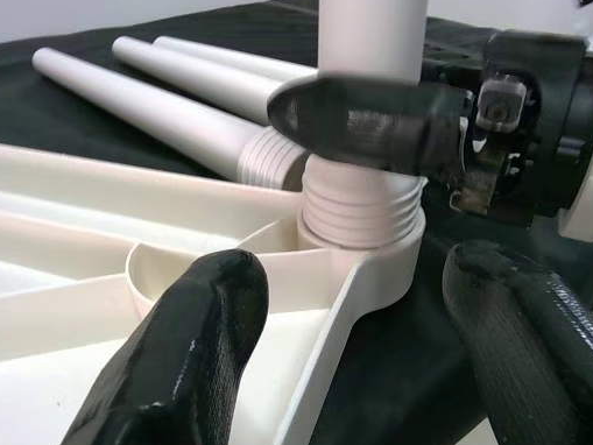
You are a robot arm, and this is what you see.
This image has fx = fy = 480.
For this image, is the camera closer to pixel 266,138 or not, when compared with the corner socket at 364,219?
no
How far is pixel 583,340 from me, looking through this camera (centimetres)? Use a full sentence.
The camera is separated from pixel 583,340 by 6.0 centimetres.
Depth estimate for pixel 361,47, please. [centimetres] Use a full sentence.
From where the picture was taken, pixel 361,47 is about 14.9 centimetres away.
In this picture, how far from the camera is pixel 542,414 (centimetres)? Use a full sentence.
From the lens, pixel 542,414 is about 6.3 centimetres away.
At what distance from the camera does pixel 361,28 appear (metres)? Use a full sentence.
From the viewpoint of this photo, pixel 361,28 is 0.147 metres away.
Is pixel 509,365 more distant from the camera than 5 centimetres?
yes
